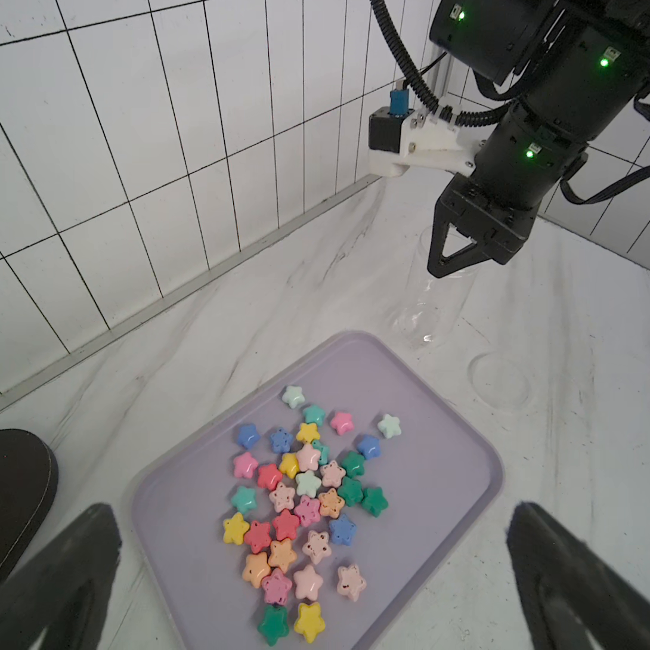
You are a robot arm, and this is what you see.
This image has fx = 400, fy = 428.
**Question:** gap between jaw tips and the lilac tray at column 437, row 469? Tell me briefly.
**Answer:** roughly 33.6 cm

